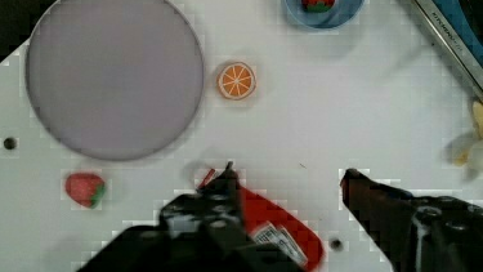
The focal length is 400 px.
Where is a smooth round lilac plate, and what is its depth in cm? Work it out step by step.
Pixel: (113, 70)
Edge pixels: (26, 71), (204, 71)
Size in pixels = 204 - 26 = 178 px
Actual size ≈ 24.8 cm
Depth = focal length × actual size / size in pixels = 400 × 24.8 / 178 = 55.7 cm
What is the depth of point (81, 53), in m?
0.56
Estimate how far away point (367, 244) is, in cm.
59.0
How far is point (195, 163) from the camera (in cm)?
58.7
